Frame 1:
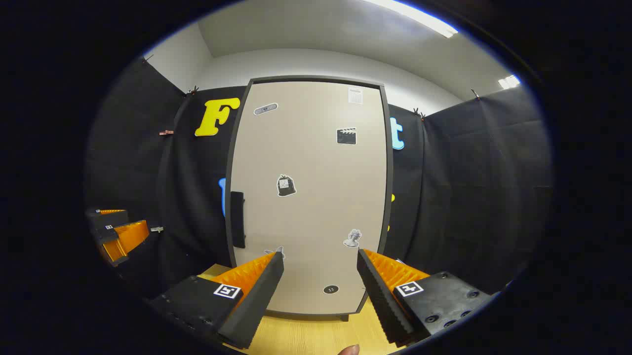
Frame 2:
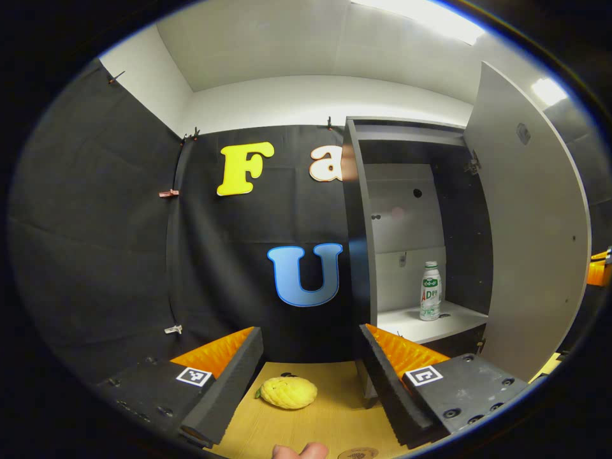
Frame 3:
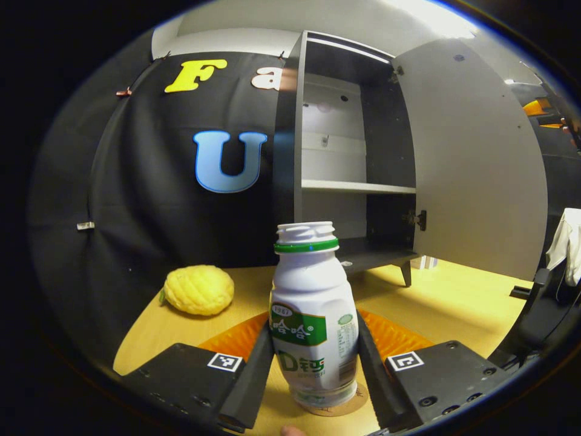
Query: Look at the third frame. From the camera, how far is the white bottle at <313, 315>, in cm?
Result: 9.1 centimeters or so.
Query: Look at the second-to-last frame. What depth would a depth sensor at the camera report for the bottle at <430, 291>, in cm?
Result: 49.8 centimeters or so.
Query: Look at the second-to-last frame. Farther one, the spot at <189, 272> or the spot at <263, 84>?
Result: the spot at <263, 84>
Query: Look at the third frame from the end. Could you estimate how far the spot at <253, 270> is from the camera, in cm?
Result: Close to 9.8 centimeters.
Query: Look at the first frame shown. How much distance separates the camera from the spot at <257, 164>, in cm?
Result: About 34.1 centimeters from the camera.
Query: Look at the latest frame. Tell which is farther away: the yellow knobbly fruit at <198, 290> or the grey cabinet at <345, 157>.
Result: The grey cabinet, it's more distant.
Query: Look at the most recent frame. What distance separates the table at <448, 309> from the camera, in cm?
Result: The depth is 31.5 centimeters.
